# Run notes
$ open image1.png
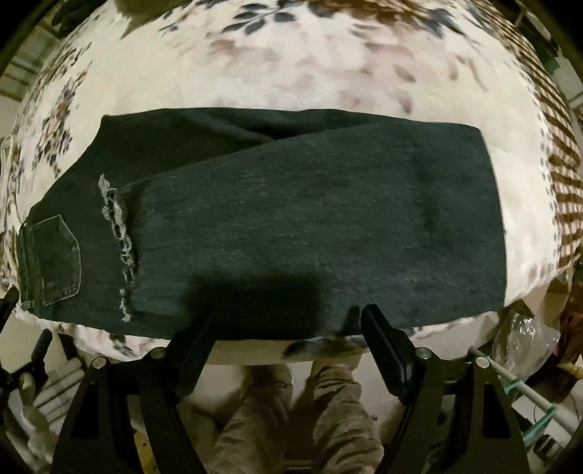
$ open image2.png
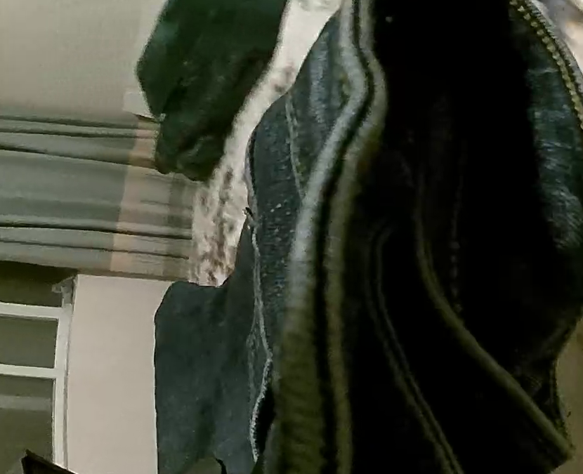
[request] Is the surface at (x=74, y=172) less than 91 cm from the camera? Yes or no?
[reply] No.
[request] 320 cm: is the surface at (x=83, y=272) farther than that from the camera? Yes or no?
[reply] No.
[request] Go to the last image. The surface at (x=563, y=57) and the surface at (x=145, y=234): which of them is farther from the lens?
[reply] surface at (x=145, y=234)
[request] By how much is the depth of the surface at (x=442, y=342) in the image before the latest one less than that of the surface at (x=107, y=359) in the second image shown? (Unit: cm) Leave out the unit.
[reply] 134.6
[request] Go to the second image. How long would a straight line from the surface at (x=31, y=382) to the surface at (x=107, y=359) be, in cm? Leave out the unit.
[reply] 42.9
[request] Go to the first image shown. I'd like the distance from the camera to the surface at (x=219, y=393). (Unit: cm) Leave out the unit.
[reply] 57.2
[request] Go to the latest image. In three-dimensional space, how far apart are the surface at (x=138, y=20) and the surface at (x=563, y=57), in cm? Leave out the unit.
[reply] 226.4
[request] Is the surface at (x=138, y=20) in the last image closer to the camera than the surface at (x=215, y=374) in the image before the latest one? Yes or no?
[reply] No.
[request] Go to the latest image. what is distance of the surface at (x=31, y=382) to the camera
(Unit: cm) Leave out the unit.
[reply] 171.2
